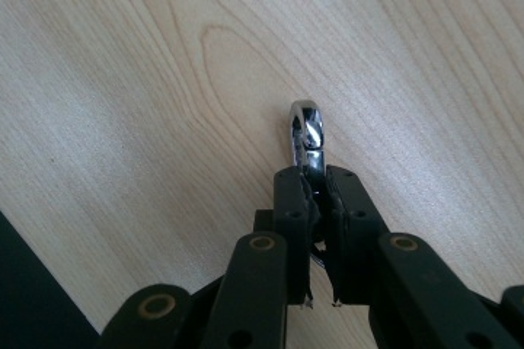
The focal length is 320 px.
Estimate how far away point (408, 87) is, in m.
0.117
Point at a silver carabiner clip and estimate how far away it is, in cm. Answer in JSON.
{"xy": [306, 121], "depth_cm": 8.2}
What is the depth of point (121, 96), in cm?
11.3
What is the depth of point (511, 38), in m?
0.118
